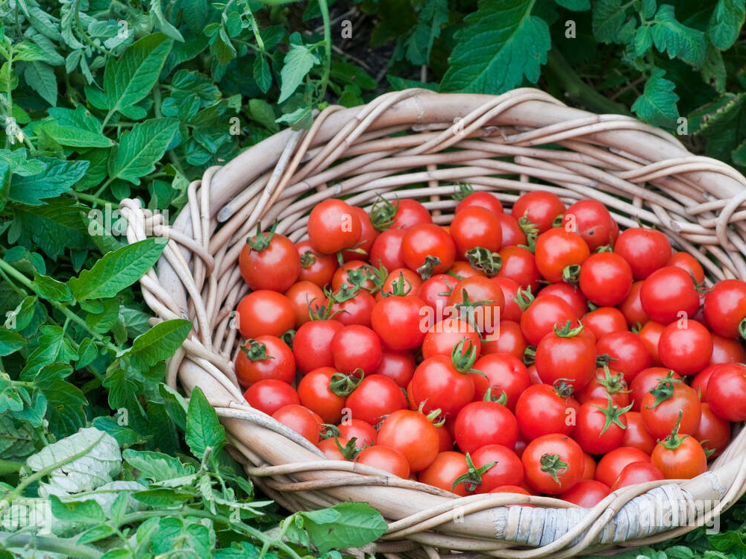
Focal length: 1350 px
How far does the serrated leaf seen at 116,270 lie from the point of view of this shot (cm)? 68.3
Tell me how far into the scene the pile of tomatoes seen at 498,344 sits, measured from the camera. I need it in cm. 81.4
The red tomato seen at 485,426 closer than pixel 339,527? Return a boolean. false
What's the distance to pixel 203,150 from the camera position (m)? 0.807
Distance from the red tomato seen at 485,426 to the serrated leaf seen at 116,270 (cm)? 21.4
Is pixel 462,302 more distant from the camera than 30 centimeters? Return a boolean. true
